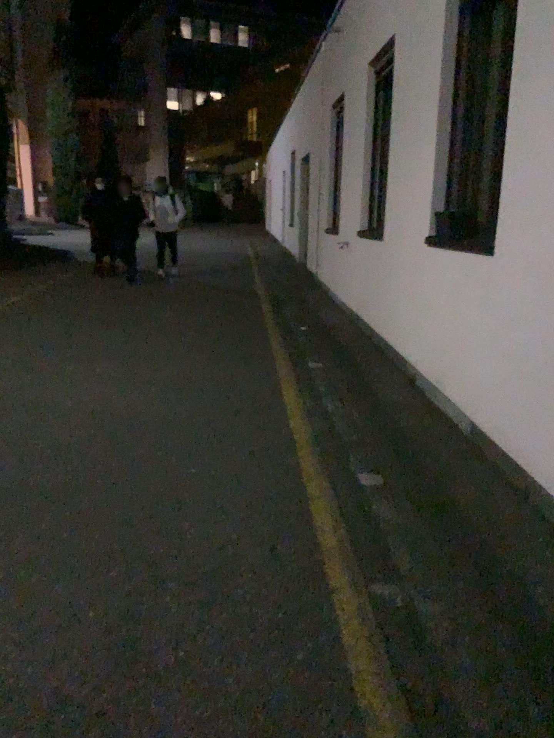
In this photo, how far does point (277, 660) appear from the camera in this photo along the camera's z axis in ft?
6.38

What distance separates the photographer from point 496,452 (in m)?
3.17

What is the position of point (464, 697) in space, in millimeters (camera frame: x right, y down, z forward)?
(552, 985, 1812)

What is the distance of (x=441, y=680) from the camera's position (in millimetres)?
1883

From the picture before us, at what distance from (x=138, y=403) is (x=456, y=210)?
8.40 feet

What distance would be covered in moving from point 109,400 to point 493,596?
9.45 feet

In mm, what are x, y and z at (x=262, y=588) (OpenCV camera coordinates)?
(-49, 847, 2309)

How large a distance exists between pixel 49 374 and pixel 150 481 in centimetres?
205

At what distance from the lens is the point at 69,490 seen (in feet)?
9.77

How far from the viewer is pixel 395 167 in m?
4.88

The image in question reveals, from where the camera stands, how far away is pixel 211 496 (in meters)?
3.01

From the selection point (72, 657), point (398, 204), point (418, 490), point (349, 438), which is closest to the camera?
point (72, 657)

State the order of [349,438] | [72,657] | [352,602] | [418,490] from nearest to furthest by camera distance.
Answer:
[72,657]
[352,602]
[418,490]
[349,438]

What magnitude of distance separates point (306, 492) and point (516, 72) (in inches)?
88.0

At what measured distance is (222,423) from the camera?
3.99m

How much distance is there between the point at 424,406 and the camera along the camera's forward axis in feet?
13.7

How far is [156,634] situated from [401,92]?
4214 millimetres

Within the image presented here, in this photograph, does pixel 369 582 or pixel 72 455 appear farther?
pixel 72 455

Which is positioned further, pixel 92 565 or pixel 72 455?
pixel 72 455

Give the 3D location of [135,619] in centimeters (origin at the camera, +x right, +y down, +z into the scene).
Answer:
(-48, 88, 210)

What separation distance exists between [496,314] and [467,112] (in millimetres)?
1831

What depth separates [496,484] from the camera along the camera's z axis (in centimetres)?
306
